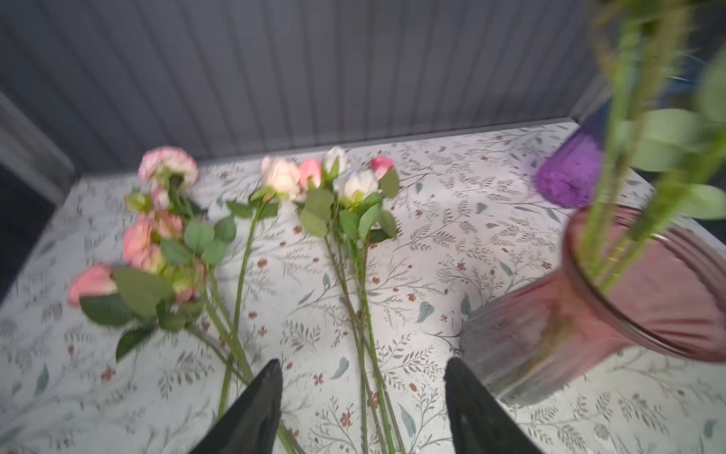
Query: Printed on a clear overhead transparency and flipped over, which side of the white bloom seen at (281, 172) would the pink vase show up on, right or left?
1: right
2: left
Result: 2
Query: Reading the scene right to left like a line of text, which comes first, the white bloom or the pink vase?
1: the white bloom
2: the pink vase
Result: 2
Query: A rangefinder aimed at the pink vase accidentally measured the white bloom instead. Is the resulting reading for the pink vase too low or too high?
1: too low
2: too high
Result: 2
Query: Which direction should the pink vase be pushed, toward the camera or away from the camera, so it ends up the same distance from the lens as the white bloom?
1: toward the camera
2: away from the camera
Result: 2
